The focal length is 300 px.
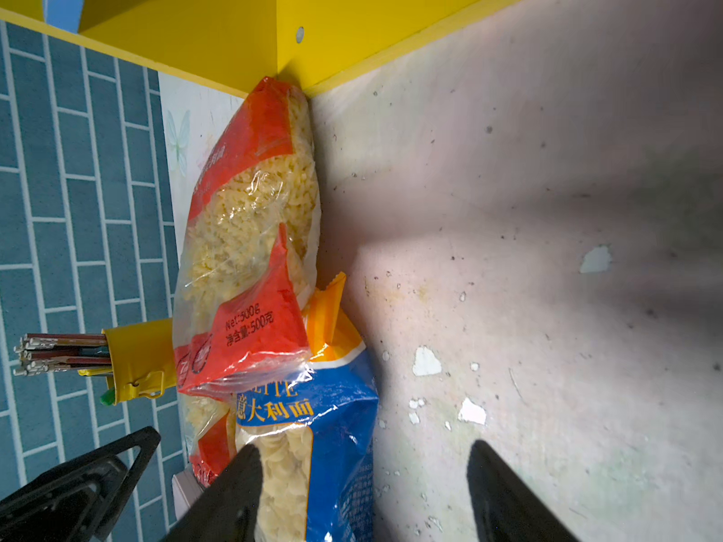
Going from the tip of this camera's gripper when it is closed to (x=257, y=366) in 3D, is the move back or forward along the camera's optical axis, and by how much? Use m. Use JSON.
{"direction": "forward", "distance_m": 0.061}

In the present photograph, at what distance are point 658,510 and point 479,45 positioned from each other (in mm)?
202

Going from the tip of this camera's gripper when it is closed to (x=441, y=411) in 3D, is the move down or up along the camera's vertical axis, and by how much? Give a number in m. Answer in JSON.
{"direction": "down", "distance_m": 0.025}

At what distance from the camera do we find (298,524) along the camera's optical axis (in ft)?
0.690

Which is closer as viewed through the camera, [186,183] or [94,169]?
[186,183]

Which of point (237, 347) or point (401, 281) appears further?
point (401, 281)

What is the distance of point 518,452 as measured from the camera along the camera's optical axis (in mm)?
152

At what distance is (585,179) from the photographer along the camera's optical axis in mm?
127

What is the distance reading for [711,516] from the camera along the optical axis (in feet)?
0.352

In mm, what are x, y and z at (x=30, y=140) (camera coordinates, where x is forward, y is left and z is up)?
(433, 468, 173)

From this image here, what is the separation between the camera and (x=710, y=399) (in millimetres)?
106

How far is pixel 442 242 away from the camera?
0.173 metres

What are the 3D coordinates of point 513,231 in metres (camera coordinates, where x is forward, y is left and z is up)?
(0.147, -0.072, 0.017)

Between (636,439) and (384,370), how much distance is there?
129 millimetres

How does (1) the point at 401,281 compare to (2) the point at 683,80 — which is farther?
(1) the point at 401,281

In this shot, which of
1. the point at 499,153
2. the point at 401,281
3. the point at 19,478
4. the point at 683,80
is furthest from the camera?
the point at 19,478

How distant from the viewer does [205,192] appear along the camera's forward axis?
0.239 metres

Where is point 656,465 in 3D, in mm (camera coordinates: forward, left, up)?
(117, -114, -71)

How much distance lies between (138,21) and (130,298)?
18.23 inches

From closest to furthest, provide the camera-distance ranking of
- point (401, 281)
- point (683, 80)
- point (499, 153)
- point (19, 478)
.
1. point (683, 80)
2. point (499, 153)
3. point (401, 281)
4. point (19, 478)

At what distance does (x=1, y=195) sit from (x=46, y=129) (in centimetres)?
10.6

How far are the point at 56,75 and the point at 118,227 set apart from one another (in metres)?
0.213

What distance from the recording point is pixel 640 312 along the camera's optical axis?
117 mm

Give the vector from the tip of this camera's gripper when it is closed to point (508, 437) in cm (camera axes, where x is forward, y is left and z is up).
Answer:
(6.2, -7.7, -2.7)

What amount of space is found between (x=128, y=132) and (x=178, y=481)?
56.7cm

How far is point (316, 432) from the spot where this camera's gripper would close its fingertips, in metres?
0.122

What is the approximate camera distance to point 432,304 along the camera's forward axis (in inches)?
7.06
